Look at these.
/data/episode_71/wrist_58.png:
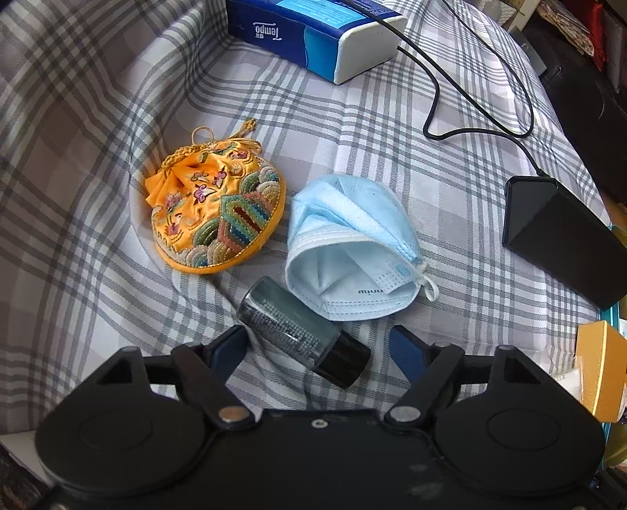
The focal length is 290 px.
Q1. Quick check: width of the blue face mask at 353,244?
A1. Approximately 6.6 cm.

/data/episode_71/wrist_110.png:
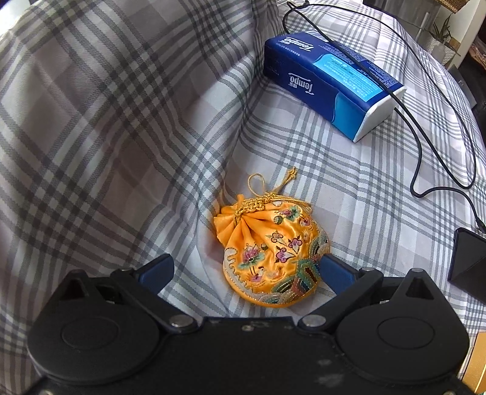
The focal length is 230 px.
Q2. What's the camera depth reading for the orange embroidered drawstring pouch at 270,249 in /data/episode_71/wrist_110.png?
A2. Approximately 14.4 cm.

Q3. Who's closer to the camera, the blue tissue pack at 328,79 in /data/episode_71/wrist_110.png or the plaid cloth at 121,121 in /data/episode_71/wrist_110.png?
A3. The plaid cloth.

